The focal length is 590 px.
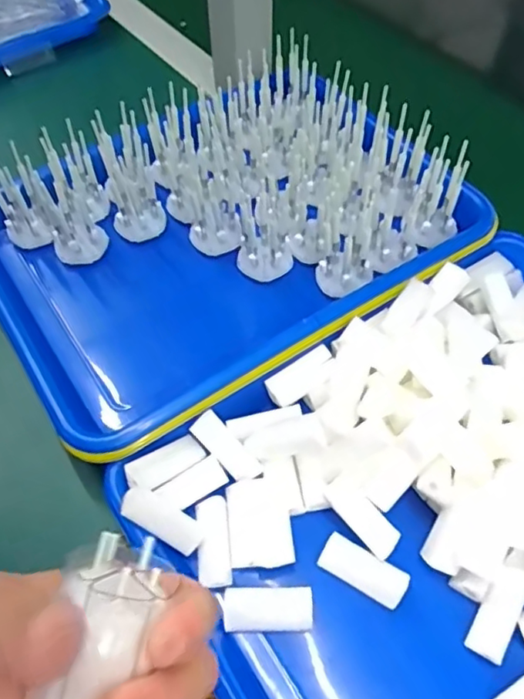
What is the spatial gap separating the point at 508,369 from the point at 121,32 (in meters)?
0.56

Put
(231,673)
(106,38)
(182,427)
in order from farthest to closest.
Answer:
(106,38) → (182,427) → (231,673)

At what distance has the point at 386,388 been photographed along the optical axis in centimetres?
36.9

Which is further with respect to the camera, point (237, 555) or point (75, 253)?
point (75, 253)

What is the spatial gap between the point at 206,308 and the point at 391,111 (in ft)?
0.63

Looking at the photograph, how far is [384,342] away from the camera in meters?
0.37

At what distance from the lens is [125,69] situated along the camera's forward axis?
0.66 metres

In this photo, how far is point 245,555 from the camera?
323 millimetres

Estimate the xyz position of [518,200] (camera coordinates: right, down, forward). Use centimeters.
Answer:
(65.2, -37.7, 153.4)

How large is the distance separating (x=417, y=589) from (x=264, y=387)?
139mm

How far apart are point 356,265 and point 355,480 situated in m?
0.15

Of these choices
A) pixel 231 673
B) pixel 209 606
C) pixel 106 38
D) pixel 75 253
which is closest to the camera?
pixel 209 606

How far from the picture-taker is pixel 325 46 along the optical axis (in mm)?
448

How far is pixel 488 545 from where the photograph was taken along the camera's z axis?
12.37 inches

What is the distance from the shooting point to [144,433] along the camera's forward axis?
33.4 cm

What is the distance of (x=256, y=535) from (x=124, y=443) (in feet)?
0.29

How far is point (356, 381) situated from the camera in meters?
0.37

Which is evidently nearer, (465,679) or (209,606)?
(209,606)

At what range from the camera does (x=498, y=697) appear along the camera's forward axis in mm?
288

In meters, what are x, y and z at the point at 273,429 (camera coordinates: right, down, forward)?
(0.007, 0.046, 0.341)

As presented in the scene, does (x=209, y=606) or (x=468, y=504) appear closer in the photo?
(x=209, y=606)

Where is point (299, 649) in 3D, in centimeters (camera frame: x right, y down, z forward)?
(1.9, 15.2, 30.3)

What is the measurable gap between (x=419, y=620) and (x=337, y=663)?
48 mm
